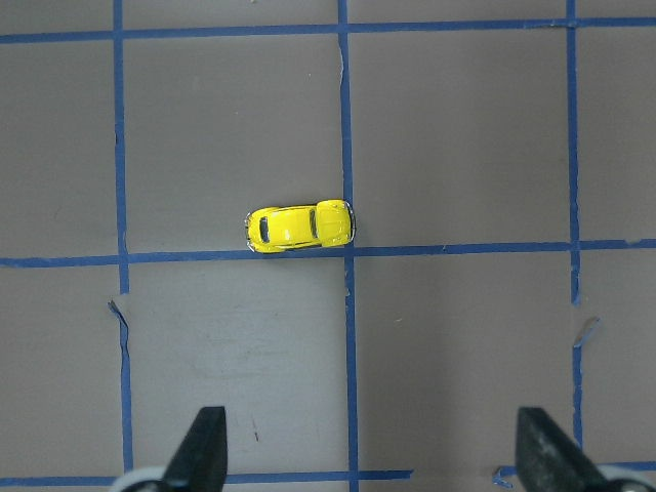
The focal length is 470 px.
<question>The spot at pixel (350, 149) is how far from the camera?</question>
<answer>About 50.7 cm from the camera.</answer>
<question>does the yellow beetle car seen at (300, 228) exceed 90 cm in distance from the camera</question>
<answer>No.</answer>
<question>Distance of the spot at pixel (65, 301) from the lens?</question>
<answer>50.5 cm.</answer>
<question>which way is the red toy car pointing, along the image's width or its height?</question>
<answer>Along the width, but the car is yellow</answer>
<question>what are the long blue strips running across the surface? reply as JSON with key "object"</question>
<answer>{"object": "tape"}</answer>
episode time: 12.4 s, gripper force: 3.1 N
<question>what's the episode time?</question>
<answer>12.4 s</answer>
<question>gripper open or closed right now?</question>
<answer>Open, fingers wide apart</answer>
